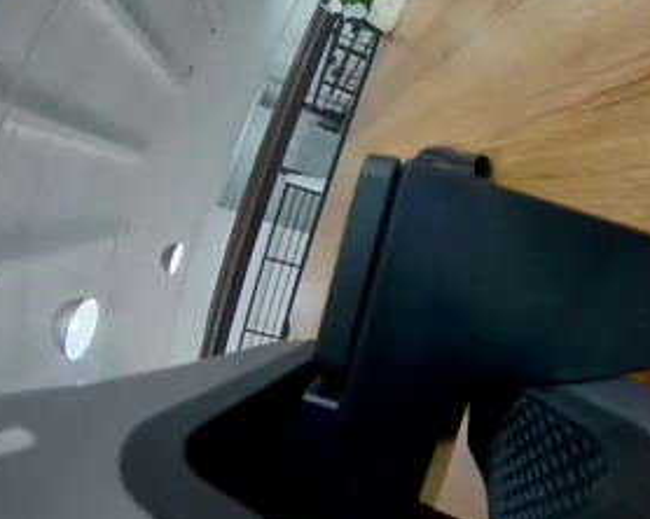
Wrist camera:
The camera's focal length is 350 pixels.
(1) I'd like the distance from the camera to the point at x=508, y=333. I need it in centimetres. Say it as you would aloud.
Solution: seven centimetres
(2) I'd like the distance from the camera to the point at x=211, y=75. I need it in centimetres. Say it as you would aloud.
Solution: five hundred fifty-three centimetres
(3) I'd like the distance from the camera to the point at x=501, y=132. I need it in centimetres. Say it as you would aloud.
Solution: twenty centimetres
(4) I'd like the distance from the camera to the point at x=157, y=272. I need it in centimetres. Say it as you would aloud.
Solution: six hundred four centimetres
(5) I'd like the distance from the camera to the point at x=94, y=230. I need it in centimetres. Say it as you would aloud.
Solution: five hundred eighteen centimetres
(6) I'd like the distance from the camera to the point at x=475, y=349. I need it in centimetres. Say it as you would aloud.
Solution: seven centimetres
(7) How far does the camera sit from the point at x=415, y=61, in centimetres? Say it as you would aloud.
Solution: forty-six centimetres
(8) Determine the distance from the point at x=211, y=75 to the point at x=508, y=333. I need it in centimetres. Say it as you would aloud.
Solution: six hundred sixty centimetres
